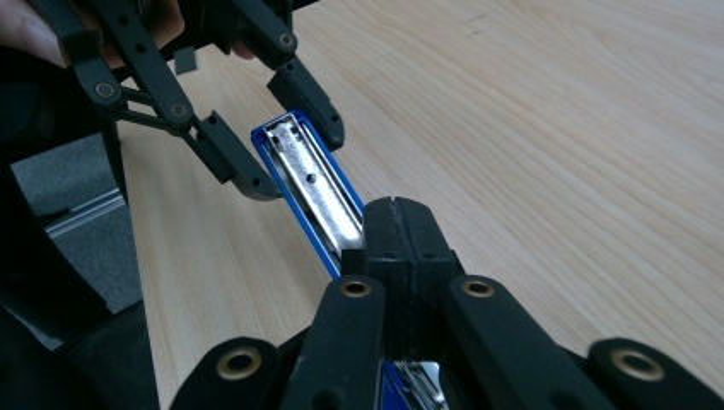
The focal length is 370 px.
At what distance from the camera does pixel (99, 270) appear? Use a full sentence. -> Pixel (99, 270) has a depth from the camera of 40.4 in.
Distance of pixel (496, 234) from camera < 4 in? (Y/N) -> N
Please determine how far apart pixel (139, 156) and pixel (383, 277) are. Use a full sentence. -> Taking depth into account, pixel (139, 156) and pixel (383, 277) are 10.6 in apart.
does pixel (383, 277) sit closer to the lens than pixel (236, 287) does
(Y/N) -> Y
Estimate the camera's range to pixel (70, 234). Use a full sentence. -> Seen from the camera, pixel (70, 234) lies at a depth of 44.4 in.
